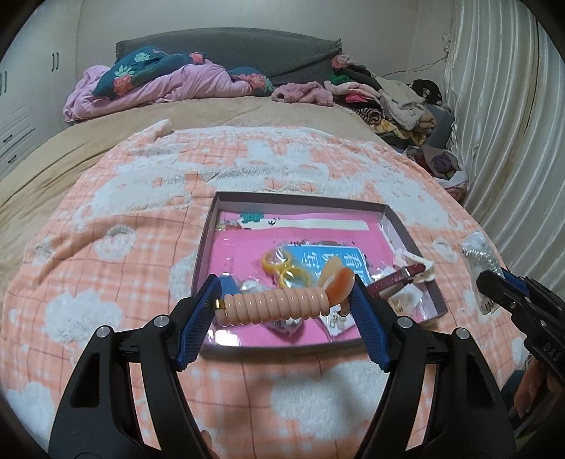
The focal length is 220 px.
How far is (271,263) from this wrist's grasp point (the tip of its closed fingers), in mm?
133

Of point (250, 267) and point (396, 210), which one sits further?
point (396, 210)

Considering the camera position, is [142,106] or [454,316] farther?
[142,106]

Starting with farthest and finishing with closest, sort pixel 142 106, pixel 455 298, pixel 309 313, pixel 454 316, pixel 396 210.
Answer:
pixel 142 106 > pixel 396 210 > pixel 455 298 > pixel 454 316 > pixel 309 313

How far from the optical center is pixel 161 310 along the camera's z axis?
20.5 centimetres

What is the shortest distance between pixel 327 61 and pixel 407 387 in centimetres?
221.7

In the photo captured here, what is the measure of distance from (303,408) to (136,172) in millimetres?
523

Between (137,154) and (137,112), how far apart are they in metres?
0.749

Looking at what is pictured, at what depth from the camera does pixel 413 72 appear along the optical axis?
60.19 inches

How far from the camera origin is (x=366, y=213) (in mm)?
376

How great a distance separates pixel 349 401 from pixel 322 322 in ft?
0.324

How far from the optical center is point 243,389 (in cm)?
16.1

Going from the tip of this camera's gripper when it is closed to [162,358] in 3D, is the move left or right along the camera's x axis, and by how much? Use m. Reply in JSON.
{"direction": "left", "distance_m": 0.038}

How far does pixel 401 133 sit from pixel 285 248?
1.716m

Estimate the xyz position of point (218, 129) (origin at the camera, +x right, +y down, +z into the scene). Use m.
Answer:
(-0.215, -0.323, 0.662)

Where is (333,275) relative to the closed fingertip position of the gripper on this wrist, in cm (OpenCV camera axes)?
(2.7, -0.8, -2.1)

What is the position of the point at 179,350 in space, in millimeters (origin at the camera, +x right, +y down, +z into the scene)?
(-36, 43, 60)

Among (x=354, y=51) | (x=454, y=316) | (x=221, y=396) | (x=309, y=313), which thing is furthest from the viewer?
(x=354, y=51)

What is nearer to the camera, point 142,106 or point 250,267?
point 250,267

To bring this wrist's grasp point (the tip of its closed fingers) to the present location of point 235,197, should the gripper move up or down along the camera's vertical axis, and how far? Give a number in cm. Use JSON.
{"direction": "up", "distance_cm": 7.7}

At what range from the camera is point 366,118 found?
141.2 cm

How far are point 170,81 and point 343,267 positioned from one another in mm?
1475

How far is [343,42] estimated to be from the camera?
149.3 cm

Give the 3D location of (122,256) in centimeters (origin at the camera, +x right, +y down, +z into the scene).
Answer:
(-22.6, 4.5, 24.4)

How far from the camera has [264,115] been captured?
89.4cm

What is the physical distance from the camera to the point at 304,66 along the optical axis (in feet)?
5.184

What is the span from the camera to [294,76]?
162.4 cm
